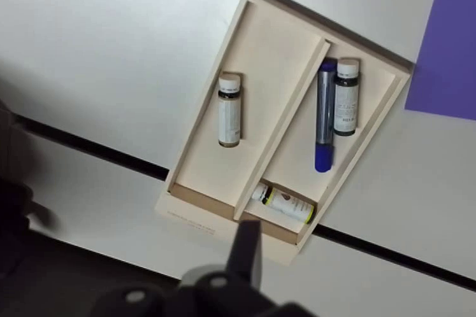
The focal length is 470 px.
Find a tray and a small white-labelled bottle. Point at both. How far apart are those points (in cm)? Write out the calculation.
Tray: at (281, 37), depth ≈ 47.2 cm
Small white-labelled bottle: at (346, 98), depth ≈ 48.1 cm
Offset in the image plane ≈ 9.0 cm
Depth offset = 48.1 - 47.2 = 0.9 cm
Total distance = √(offset in the image plane² + depth offset²) = √(9.0² + 0.9²) = 9.0 cm
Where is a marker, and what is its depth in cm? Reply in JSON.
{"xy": [325, 111], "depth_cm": 49.6}
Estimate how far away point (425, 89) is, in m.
0.495
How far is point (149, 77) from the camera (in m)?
0.506
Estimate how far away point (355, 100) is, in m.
0.486
